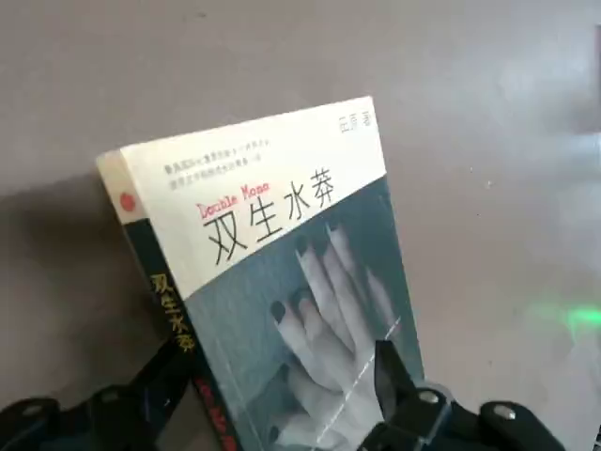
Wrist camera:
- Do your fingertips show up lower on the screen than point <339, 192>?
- Yes
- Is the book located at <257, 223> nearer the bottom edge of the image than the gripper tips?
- No
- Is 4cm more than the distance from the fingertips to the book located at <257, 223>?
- No
